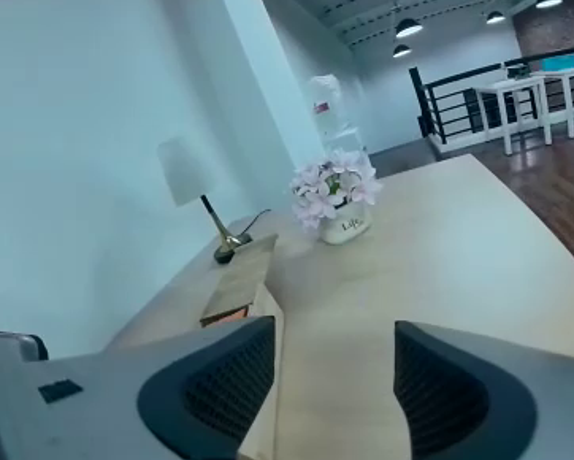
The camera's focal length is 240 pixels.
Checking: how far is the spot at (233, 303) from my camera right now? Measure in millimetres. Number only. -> 368
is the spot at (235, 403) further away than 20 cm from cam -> No.
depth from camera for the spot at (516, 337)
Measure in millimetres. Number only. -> 167
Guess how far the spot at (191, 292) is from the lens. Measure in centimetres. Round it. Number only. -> 67
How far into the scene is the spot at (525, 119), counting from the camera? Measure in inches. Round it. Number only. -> 74
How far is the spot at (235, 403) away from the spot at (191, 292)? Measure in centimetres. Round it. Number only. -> 65
